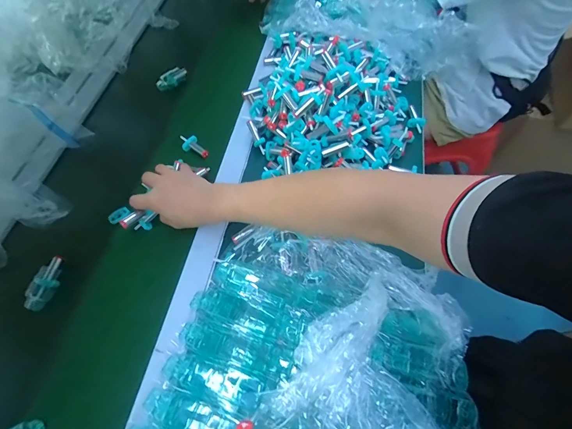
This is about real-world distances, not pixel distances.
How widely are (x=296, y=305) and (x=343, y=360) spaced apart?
89mm

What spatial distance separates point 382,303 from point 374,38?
510 mm

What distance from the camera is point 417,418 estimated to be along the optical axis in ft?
1.043

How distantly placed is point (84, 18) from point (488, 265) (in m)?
0.901

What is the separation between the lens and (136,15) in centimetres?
69.5

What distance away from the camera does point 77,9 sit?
679 mm

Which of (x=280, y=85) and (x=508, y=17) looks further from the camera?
(x=508, y=17)

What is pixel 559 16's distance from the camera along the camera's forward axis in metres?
0.587

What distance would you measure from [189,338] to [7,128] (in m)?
0.456

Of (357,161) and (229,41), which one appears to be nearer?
(357,161)

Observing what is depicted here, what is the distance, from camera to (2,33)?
63.6 centimetres

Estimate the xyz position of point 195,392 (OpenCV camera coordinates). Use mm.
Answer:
(-101, 198, 345)

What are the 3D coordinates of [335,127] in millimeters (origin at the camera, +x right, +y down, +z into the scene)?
(75, -132, 471)

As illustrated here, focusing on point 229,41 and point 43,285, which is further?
point 229,41

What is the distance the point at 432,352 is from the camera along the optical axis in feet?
1.194

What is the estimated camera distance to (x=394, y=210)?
0.279 meters

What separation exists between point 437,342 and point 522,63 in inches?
25.80

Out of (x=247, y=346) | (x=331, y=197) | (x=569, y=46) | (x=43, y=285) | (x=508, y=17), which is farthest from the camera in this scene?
(x=569, y=46)

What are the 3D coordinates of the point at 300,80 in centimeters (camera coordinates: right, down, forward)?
(2.3, -21.3, 49.5)

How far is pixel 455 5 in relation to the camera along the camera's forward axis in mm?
563

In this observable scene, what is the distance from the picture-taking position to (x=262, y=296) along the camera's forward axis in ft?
1.326

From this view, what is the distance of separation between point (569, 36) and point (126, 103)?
1.155 m

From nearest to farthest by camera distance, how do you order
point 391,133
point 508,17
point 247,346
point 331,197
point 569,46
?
point 331,197 < point 247,346 < point 391,133 < point 508,17 < point 569,46
